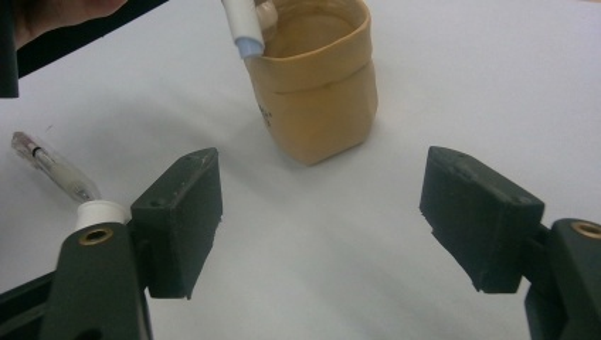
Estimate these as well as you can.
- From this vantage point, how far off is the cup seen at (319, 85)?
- 14.8 centimetres.
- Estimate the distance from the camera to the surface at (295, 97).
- 15.3 centimetres.
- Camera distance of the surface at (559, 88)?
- 19.5 centimetres.
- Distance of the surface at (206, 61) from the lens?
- 30.8 centimetres.
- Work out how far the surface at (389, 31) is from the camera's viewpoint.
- 27.5 centimetres.
